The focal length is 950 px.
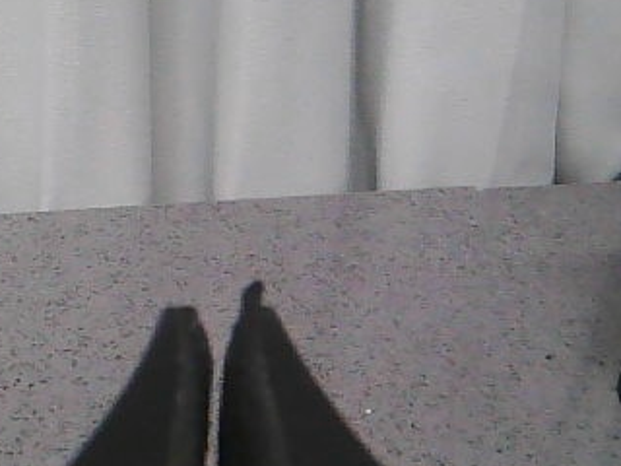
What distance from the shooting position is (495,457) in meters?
0.44

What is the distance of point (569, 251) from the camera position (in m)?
0.60

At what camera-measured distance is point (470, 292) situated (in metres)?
0.55

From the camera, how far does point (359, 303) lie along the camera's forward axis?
529mm

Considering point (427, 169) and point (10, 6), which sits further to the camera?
point (427, 169)

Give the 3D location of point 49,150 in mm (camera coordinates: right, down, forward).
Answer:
(-151, -47, 544)

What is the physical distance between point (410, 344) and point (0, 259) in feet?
0.74

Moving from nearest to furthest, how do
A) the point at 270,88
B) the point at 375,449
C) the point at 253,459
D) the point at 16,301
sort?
the point at 253,459, the point at 375,449, the point at 16,301, the point at 270,88

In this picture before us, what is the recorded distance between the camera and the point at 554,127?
671mm

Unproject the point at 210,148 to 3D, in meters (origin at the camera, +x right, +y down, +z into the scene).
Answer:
(-0.064, -0.054, 0.610)

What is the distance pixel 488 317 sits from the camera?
0.53 meters

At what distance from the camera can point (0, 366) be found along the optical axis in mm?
451

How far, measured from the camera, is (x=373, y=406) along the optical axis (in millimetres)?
462

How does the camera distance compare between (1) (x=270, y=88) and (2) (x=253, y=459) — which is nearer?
(2) (x=253, y=459)

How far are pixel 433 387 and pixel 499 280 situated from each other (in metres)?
0.11

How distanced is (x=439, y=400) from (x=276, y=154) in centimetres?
20.9

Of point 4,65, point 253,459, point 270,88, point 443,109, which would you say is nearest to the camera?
point 253,459

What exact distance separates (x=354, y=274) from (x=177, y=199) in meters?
0.14

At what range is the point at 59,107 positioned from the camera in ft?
1.73

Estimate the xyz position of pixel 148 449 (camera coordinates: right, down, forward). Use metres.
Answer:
(-0.014, 0.018, 0.082)

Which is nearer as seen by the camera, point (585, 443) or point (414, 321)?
point (585, 443)

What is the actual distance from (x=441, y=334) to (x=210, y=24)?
22.3 centimetres

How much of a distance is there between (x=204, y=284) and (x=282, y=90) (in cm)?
14.0
